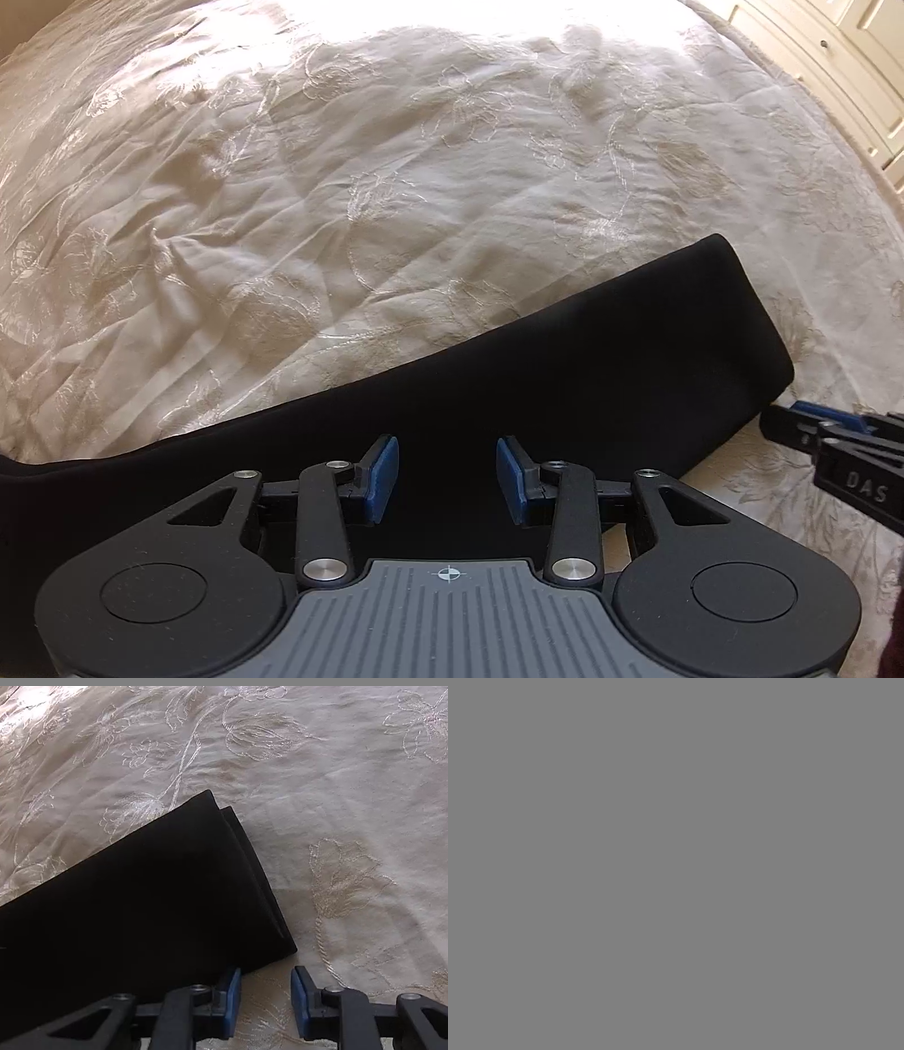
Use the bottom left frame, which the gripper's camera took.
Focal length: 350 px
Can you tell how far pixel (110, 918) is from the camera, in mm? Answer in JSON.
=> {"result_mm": 189}
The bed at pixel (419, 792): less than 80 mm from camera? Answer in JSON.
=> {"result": false}
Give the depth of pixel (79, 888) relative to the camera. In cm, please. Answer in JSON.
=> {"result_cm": 20}
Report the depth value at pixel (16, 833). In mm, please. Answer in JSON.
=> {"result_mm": 287}
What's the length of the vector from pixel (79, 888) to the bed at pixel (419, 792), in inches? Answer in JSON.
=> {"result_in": 8}
